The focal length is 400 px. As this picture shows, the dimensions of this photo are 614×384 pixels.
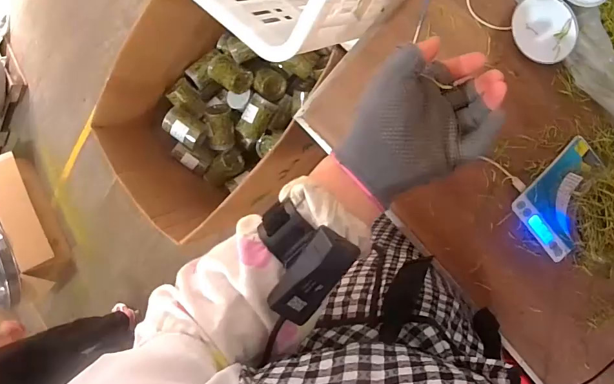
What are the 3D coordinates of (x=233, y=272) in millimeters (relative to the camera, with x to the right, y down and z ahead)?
(-52, 59, 283)

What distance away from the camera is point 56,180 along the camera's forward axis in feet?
6.561

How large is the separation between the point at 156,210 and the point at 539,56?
3.068ft

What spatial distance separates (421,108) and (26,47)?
2645 mm

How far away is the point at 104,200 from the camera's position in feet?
6.043

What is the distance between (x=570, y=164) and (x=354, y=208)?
1.003ft

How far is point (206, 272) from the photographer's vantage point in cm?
28.9

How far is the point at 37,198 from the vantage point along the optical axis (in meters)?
2.135

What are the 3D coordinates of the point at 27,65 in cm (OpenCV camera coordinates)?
(-179.6, -77.5, 200.2)

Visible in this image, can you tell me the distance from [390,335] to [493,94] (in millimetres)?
218

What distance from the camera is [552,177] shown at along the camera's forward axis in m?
0.415

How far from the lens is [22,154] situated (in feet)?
7.339

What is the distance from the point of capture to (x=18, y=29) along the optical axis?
201.1 cm

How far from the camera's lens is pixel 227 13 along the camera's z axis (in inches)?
16.19

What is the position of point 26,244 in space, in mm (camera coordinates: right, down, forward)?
(-1479, 324, 1728)

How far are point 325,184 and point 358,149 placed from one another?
3.6 centimetres

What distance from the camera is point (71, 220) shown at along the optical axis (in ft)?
6.493
